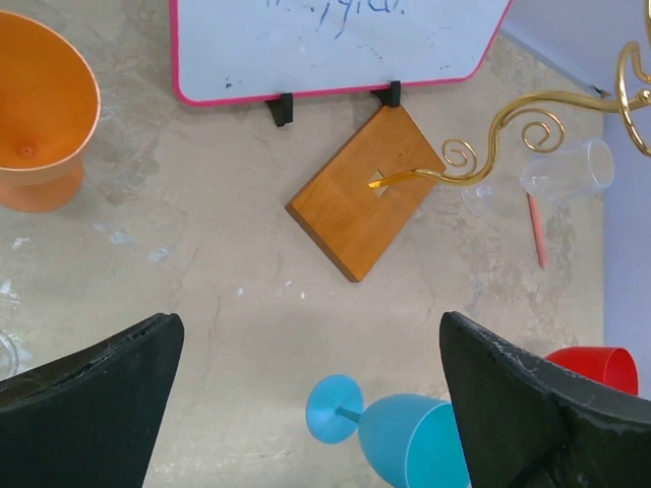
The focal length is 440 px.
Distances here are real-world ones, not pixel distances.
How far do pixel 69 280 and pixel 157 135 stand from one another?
0.153m

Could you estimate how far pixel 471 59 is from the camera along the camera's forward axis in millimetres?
577

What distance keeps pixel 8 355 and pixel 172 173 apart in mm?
202

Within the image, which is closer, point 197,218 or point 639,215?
point 197,218

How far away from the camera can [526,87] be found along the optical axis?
28.96 inches

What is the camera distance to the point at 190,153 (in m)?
0.433

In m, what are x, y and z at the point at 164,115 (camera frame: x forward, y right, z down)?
(0.424, -0.156, -0.124)

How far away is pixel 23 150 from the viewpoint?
324mm

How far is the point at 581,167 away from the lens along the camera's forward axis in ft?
1.575

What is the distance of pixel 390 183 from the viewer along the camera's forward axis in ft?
1.669

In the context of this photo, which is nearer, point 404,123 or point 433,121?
point 404,123

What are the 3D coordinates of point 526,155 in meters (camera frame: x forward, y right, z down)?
(0.713, 0.331, -0.147)

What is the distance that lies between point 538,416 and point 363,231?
42.9 cm

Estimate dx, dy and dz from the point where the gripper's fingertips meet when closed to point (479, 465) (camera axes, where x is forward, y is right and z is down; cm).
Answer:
(-4.0, 4.4, 2.9)

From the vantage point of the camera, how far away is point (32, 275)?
35.7 centimetres

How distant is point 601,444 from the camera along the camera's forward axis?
6.1cm

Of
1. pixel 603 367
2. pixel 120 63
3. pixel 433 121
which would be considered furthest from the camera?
pixel 433 121

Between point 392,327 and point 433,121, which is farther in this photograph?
point 433,121

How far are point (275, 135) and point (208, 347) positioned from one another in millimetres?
234

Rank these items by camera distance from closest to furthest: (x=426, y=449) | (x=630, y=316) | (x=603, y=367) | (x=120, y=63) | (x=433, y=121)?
(x=426, y=449) < (x=120, y=63) < (x=603, y=367) < (x=433, y=121) < (x=630, y=316)

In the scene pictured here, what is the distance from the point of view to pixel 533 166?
54.2cm

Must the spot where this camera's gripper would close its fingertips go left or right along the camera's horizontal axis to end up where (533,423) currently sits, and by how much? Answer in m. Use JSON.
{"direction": "right", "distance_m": 0.045}

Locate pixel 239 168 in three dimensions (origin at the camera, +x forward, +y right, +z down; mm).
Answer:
(457, -90, -79)

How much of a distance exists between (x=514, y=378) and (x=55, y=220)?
1.281 ft

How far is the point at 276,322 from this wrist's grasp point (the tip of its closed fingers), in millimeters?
321

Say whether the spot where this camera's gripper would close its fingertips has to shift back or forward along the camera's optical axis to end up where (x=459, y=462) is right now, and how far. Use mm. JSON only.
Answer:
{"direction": "forward", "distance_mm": 221}

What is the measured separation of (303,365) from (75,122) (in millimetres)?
313
